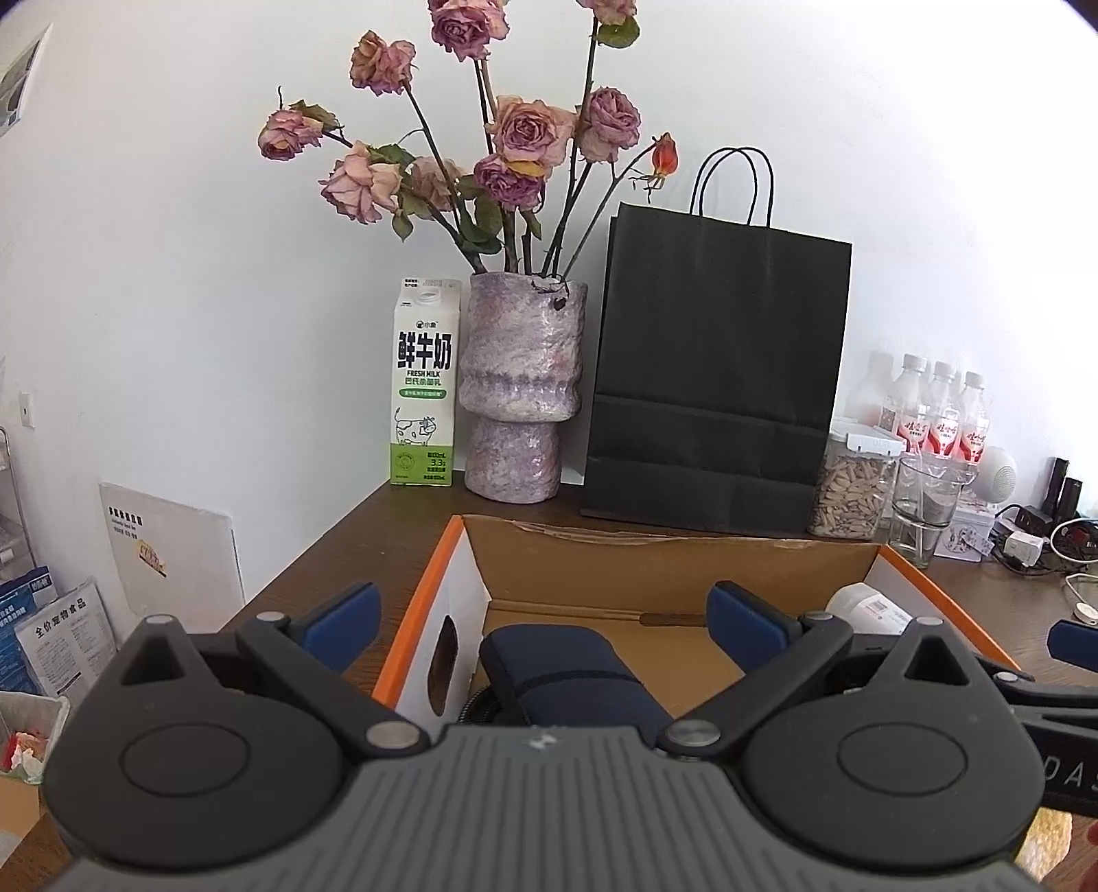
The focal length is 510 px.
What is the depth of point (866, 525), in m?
0.517
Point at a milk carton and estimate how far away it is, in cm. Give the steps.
Pixel: (429, 304)
Edge pixels: (419, 483), (428, 279)
Span in pixels = √((428 − 419)² + (483 − 279)²) = 204 px
Real span ≈ 23.3 cm
Distance = focal length × real span / span in pixels = 510 × 23.3 / 204 = 58.2 cm
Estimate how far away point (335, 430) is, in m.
0.685
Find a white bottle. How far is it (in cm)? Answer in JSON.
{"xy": [905, 410], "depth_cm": 53.1}
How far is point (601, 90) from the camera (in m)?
0.372
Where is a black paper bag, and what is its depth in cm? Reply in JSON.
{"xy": [722, 320], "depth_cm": 48.6}
